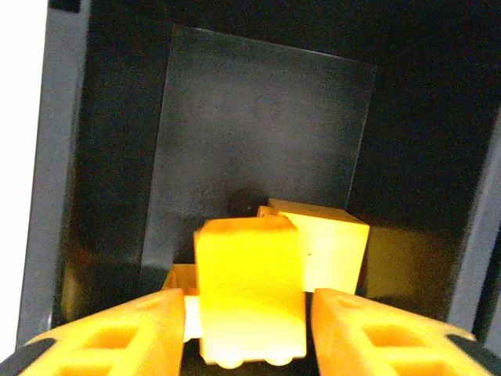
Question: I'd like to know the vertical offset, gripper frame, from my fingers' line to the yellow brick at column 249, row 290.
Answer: up by 1 mm

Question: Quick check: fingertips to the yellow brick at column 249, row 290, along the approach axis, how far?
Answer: 5 mm

